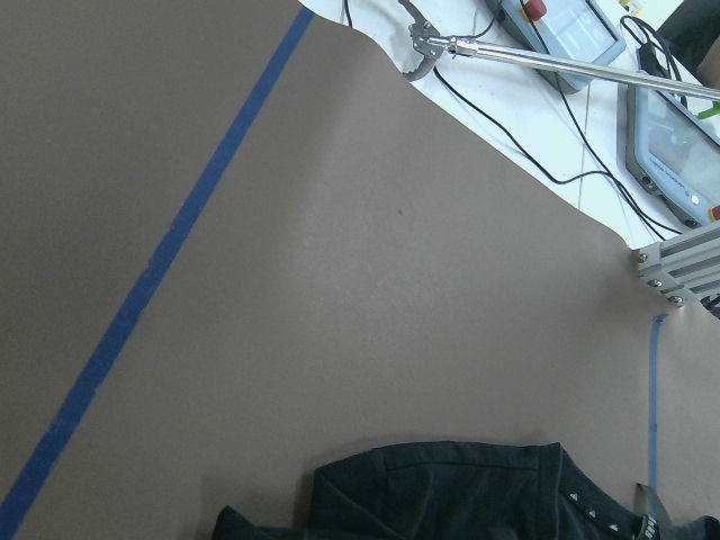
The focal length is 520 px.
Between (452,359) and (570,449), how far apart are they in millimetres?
117

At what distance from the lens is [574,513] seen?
35.4 cm

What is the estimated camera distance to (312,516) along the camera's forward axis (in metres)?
0.265

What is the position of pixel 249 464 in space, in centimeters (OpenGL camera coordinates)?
(-5.5, -9.4, -25.8)

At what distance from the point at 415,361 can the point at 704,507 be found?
1.001 feet

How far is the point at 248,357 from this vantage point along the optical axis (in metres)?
0.275

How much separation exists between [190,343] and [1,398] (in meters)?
0.081

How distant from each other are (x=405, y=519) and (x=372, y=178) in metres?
0.215

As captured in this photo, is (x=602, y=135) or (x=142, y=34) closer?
(x=142, y=34)

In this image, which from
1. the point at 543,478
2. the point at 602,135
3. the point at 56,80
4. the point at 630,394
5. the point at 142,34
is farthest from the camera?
the point at 602,135

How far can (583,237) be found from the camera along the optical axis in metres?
0.468

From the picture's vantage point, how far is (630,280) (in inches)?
19.03

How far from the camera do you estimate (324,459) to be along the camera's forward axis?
0.279 m

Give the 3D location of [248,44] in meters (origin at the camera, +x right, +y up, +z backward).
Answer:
(-0.074, 0.150, -0.344)

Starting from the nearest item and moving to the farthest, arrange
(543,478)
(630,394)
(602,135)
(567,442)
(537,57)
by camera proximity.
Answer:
(543,478), (567,442), (630,394), (537,57), (602,135)

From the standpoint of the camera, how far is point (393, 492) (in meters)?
0.290

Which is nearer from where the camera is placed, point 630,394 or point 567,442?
point 567,442

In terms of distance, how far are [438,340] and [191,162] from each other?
0.188 meters

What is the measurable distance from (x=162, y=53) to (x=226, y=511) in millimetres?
255

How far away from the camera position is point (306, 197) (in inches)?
12.92

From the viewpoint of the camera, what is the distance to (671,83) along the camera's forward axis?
2.621 feet

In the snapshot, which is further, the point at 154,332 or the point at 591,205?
the point at 591,205

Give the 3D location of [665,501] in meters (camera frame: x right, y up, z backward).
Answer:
(0.239, -0.179, -0.409)
